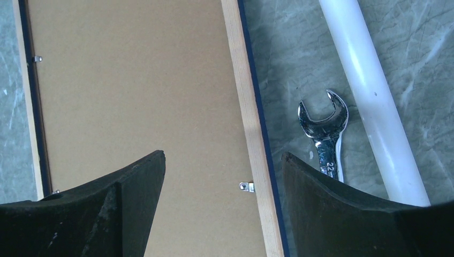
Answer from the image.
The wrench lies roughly 11 centimetres from the fingertips.
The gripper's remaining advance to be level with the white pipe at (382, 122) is 3 centimetres.
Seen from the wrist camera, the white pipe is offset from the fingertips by 12 centimetres right.
